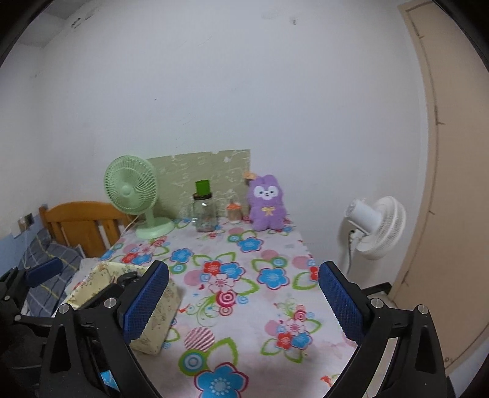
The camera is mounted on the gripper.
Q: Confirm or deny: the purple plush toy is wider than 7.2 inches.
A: No.
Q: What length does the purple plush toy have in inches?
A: 8.2 inches.
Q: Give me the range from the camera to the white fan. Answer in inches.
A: 23.9 inches.
